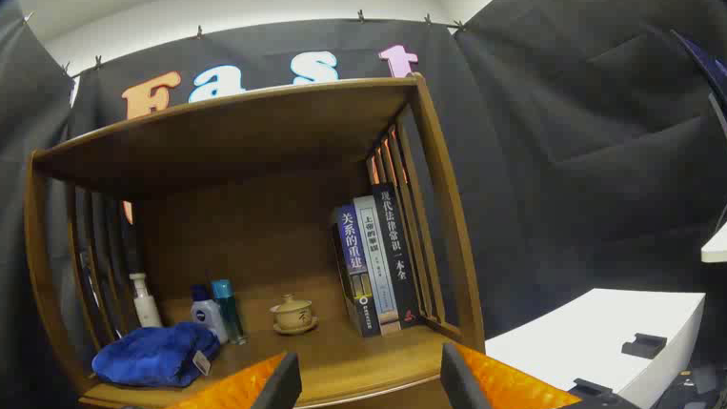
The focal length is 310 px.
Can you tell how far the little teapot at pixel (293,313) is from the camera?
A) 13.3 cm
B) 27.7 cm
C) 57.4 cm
C
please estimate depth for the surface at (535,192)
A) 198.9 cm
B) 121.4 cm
B
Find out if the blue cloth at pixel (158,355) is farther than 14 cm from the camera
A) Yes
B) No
A
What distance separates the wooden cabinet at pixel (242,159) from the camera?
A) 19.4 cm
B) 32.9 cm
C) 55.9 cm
C
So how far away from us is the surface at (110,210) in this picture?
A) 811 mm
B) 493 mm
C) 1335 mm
B
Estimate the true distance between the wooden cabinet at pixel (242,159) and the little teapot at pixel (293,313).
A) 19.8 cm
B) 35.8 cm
B
